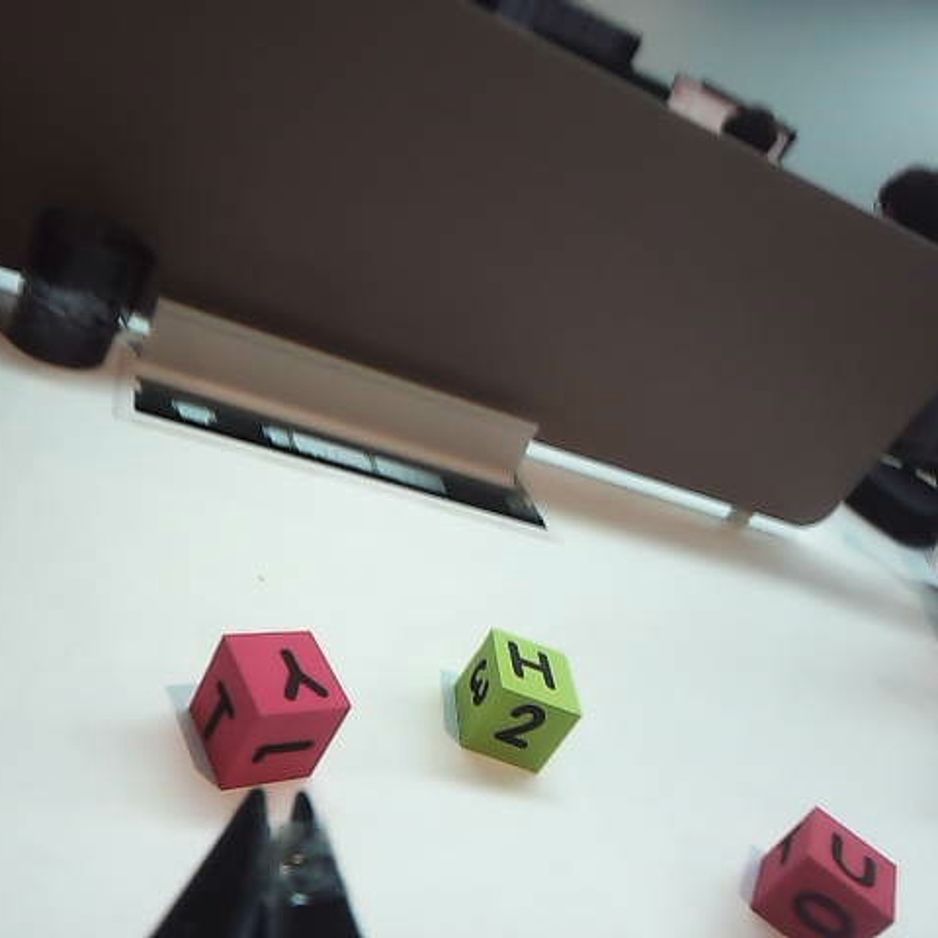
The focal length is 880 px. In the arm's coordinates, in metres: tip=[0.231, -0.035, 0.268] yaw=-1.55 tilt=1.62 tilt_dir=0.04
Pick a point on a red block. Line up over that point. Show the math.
Red block: pixel (270, 704)
Where the gripper would land: below the image
Offset right in the image ~ 0.039 m
Offset up in the image ~ 0.240 m
Image right, in the arm's axes = (cos(yaw), sin(yaw)) = (cos(-1.55), sin(-1.55)) = (0.021, -1.000)
Image up, in the arm's axes = (-sin(yaw), cos(yaw)) = (1.000, 0.021)
Move = offset right * image right + offset up * image up = 0.039 * (0.021, -1.000) + 0.240 * (1.000, 0.021) = (0.241, -0.034) m
Target = tip + move = (0.231, -0.035) + (0.241, -0.034) = (0.472, -0.069) m
Length of the move = sqrt(0.241**2 + (-0.034)**2) = 0.243 m
Lined up to begin with (within 0.02 m)? 0.243 >= 0.02, so no
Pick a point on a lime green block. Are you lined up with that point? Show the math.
Lime green block: pixel (516, 702)
Where the gripper would land: below the image
Offset right in the image ~ 0.178 m
Offset up in the image ~ 0.312 m
Image right, in the arm's axes = (cos(yaw), sin(yaw)) = (cos(-1.55), sin(-1.55)) = (0.021, -1.000)
Image up, in the arm's axes = (-sin(yaw), cos(yaw)) = (1.000, 0.021)
Move = offset right * image right + offset up * image up = 0.178 * (0.021, -1.000) + 0.312 * (1.000, 0.021) = (0.316, -0.171) m
Target = tip + move = (0.231, -0.035) + (0.316, -0.171) = (0.547, -0.206) m
Length of the move = sqrt(0.316**2 + (-0.171)**2) = 0.359 m
Lined up (within 0.02 m)? 0.359 >= 0.02, so no
